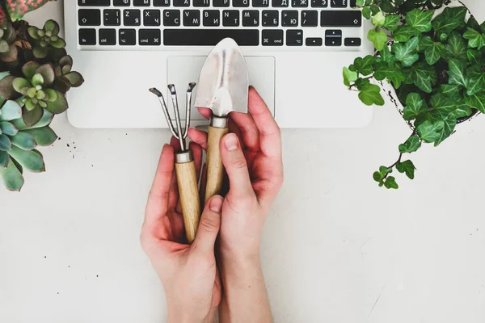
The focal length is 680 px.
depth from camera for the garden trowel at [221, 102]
The garden trowel at [221, 102] sits about 63.6 cm away.
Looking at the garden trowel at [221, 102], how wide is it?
Just about 4.7 cm.
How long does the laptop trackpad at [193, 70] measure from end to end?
10.4 cm end to end.
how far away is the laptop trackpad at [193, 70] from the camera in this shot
It's 65.9 cm away.
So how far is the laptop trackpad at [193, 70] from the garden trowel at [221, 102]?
It comes to 4.9 cm.
